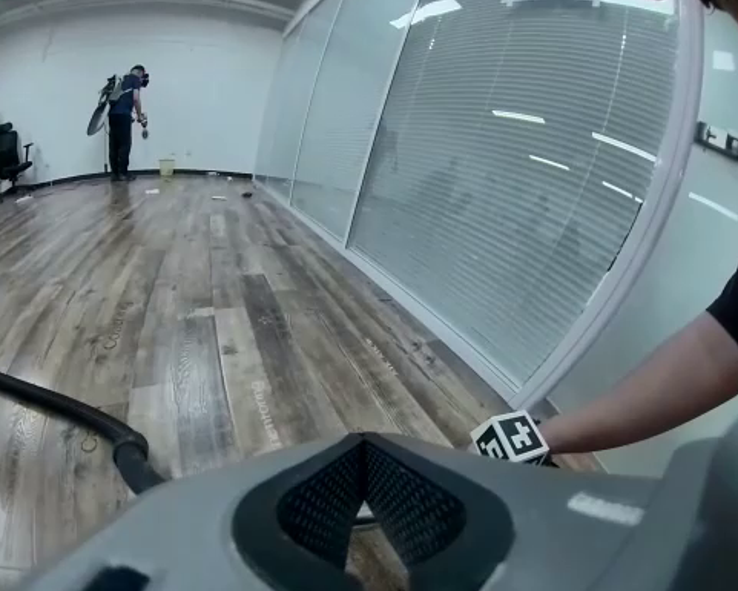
Roughly how far is the spot at (x=192, y=323) from the spot at (x=534, y=214) in the actual scene? In cm, please. Tell me briefly.
About 100.6 cm apart.
From where the camera stands, is the spot at (x=508, y=406) or the spot at (x=278, y=160) closer? Tell me briefly.
That's the spot at (x=508, y=406).
How much more distant than the spot at (x=352, y=373) is the spot at (x=171, y=191)? In cm, please. Tell me briefly.
Around 126.5 cm deeper.
depth from camera for the spot at (x=192, y=323)
In cm, please. Tell me briefly.
Its depth is about 52.5 cm.
